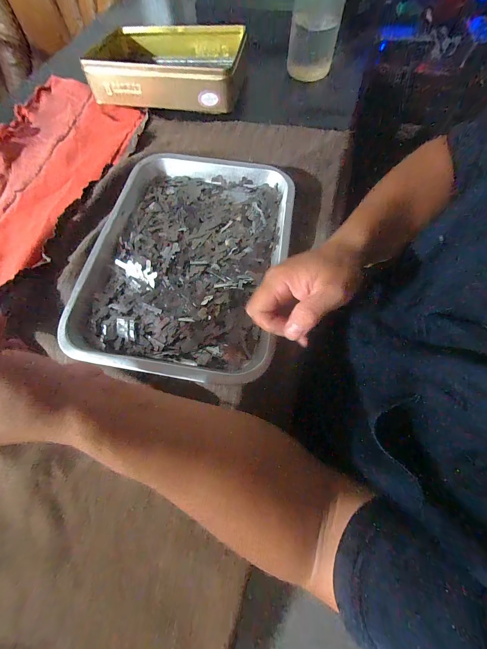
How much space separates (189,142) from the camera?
488 millimetres

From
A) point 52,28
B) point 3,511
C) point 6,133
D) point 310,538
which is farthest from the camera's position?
point 52,28

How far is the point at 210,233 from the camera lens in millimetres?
388

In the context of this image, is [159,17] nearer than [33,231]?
No

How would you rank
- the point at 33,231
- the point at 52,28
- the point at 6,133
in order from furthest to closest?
1. the point at 52,28
2. the point at 6,133
3. the point at 33,231

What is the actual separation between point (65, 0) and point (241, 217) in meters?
1.403

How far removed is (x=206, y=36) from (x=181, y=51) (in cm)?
7.0

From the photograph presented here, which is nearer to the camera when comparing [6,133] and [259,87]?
[6,133]

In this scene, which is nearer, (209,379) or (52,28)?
(209,379)

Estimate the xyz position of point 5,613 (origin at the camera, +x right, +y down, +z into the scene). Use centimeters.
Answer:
(-22.2, 27.0, 23.5)

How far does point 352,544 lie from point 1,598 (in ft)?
1.076

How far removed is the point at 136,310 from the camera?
1.093ft

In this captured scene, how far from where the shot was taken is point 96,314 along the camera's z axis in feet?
1.076

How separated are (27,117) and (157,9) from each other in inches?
31.16

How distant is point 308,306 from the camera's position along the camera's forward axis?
8.44 inches

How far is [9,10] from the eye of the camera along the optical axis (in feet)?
3.353

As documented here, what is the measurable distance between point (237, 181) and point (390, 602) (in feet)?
1.671

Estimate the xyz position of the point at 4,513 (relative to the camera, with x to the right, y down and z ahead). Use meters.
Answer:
(-0.249, 0.198, 0.263)

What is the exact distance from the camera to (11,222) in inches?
15.99

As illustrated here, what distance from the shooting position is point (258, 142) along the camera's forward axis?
1.550 ft

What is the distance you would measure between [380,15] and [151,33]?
59.3 centimetres

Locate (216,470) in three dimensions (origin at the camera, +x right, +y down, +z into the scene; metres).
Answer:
(-0.022, 0.117, 0.201)

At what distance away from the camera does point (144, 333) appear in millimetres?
323
